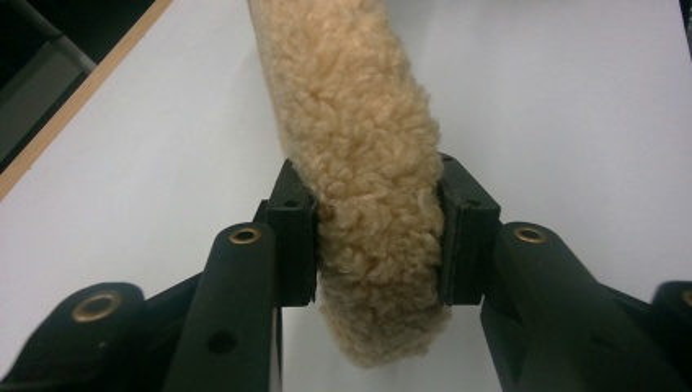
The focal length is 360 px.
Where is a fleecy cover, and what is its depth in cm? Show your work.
Pixel: (359, 164)
Edges: (307, 184), (437, 152)
Size in the image = √((437 - 307)² + (184 - 152)²) = 134 px
Actual size ≈ 3.5 cm
Depth = focal length × actual size / size in the image = 360 × 3.5 / 134 = 9.4 cm
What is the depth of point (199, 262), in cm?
21.9
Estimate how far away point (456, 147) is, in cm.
20.4
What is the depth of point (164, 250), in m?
0.235
